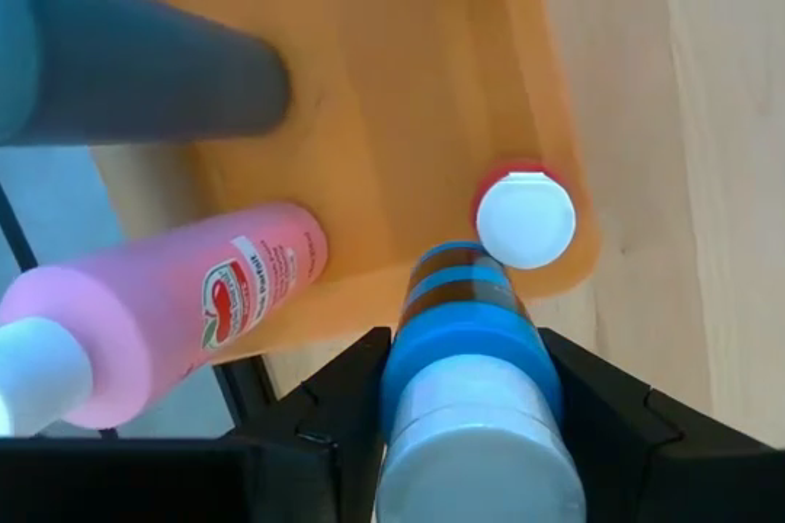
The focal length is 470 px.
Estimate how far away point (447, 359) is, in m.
0.081
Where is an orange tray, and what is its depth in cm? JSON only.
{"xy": [431, 100], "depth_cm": 22.3}
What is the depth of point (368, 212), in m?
0.245
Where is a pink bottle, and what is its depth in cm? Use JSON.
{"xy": [140, 307], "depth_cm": 12.6}
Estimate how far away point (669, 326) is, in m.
0.229
